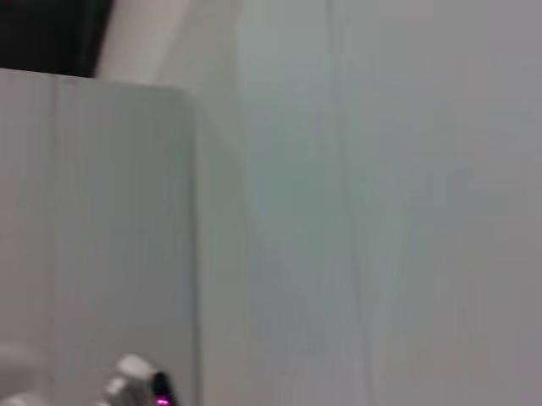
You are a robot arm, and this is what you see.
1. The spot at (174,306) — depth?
roughly 1.243 m
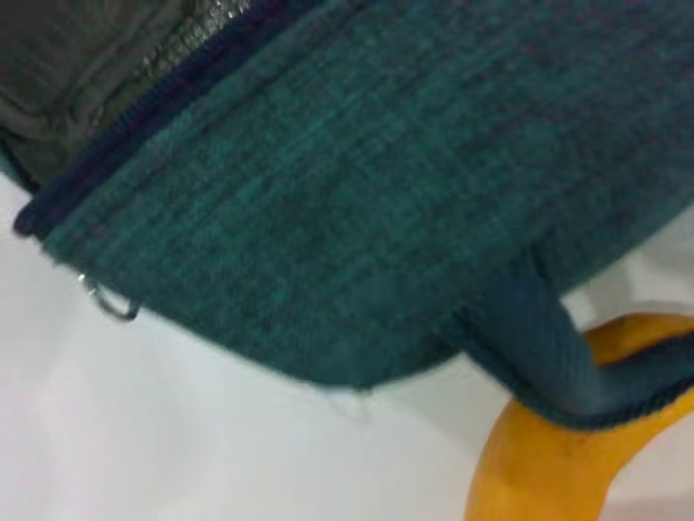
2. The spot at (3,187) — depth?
roughly 0.284 m
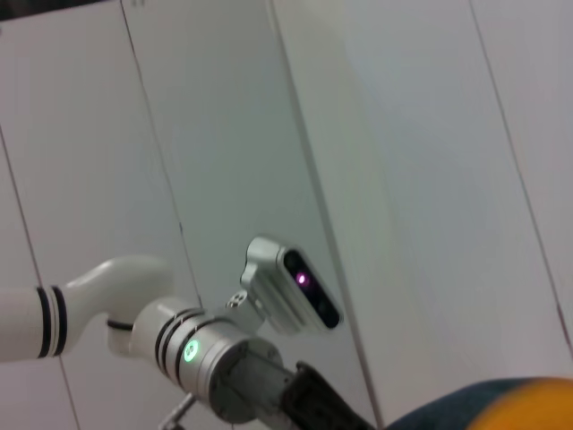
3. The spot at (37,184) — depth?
roughly 1.289 m
